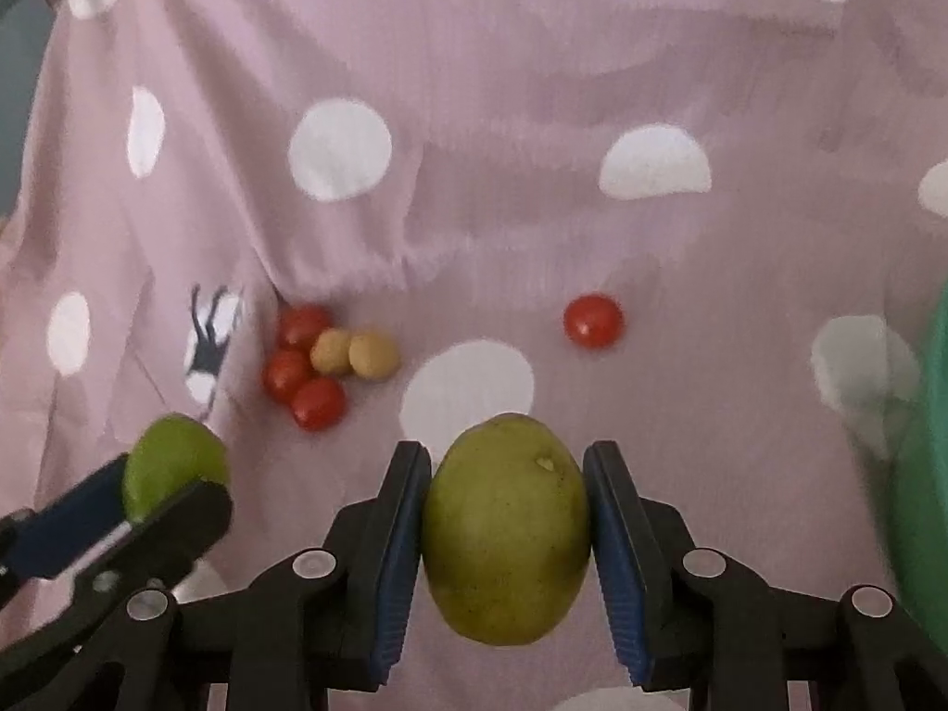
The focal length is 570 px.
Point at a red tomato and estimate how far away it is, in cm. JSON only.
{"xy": [594, 320], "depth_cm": 26.5}
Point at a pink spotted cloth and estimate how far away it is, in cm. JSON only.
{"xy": [723, 35], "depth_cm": 28.0}
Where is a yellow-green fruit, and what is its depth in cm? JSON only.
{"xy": [507, 529], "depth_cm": 9.3}
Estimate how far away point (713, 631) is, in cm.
6.4
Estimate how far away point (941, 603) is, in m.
0.11
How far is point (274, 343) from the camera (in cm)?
31.2
